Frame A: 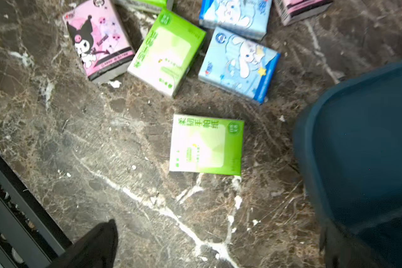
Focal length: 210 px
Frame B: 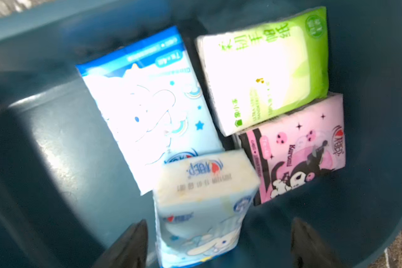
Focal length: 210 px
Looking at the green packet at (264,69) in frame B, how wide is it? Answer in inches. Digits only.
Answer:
1.9
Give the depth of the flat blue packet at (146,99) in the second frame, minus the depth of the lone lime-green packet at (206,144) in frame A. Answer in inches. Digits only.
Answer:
-4.1
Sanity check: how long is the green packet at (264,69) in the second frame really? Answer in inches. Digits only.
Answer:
2.9
